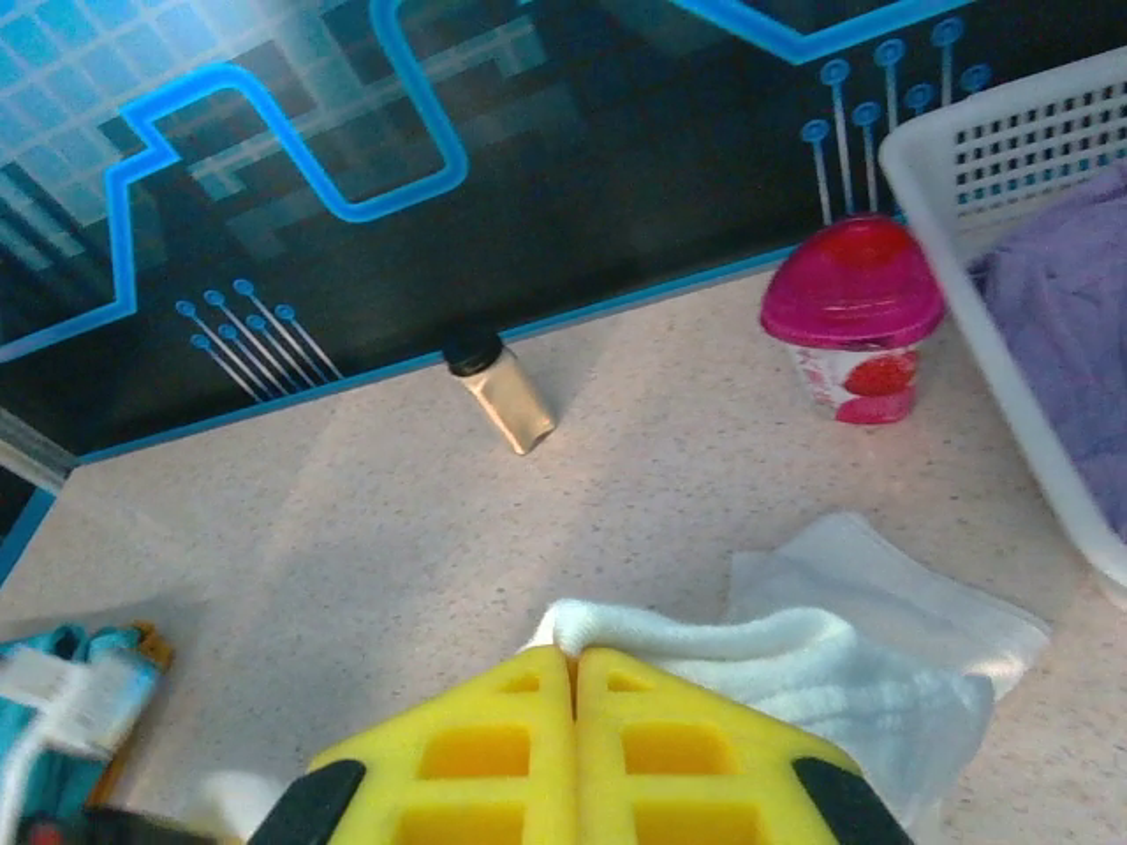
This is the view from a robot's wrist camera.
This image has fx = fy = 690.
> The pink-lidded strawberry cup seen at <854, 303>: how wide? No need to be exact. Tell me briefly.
About 9 centimetres, judging by the image.
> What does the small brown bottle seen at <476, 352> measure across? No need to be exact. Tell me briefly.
Around 4 centimetres across.
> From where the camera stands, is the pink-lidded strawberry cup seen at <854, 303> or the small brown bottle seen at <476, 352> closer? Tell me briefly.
It's the pink-lidded strawberry cup.
